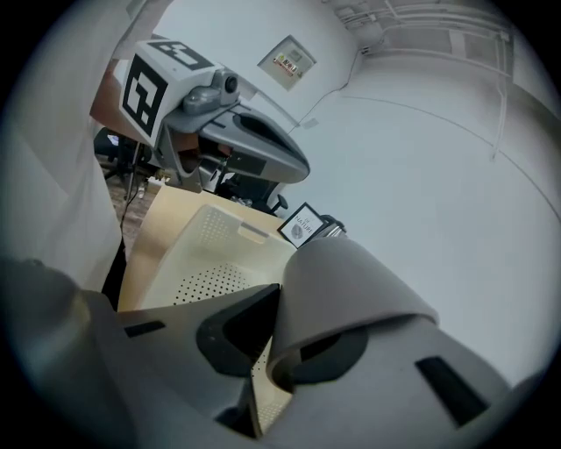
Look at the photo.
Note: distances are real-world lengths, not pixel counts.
the point at (372,229) to the point at (259,187) straight line: 97 cm
further back: the point at (286,210) or the point at (294,173): the point at (286,210)
the point at (343,124) depth: 102 cm
depth of the point at (259,187): 119 cm
the point at (372,229) depth from viewpoint: 73 cm
